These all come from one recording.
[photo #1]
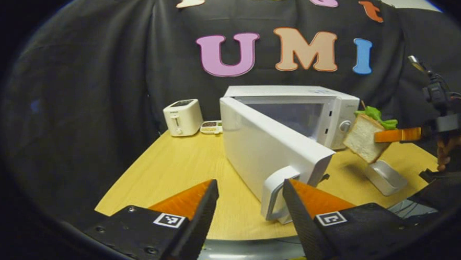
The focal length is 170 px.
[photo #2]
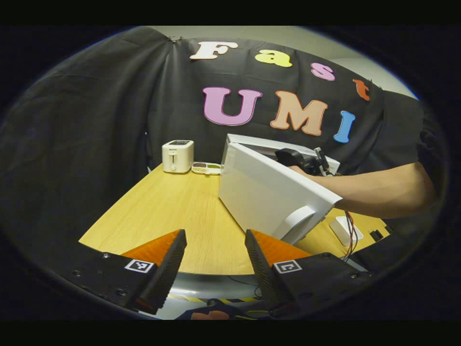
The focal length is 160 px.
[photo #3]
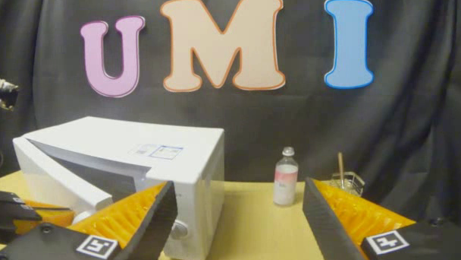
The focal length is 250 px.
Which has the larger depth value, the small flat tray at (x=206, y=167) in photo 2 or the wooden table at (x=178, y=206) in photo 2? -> the small flat tray
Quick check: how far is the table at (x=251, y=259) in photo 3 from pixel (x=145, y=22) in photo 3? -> ~0.803 m
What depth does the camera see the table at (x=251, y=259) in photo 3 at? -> I'd say 0.449 m.
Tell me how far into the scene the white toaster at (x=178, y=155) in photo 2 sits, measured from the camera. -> I'd say 0.646 m.
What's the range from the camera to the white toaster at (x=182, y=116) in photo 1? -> Its depth is about 0.672 m.
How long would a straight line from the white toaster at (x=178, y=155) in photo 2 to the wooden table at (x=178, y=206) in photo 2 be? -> Looks like 0.297 m.
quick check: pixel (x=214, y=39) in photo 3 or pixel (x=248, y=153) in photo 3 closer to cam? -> Pixel (x=214, y=39) in photo 3, by the look of it.
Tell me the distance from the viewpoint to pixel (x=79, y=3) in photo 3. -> Around 0.690 m.
